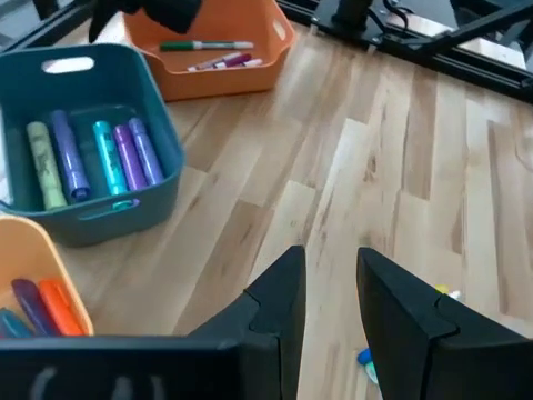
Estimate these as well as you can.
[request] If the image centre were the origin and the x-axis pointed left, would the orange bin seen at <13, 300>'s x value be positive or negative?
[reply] positive
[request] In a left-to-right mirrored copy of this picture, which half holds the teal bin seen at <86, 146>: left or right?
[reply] right
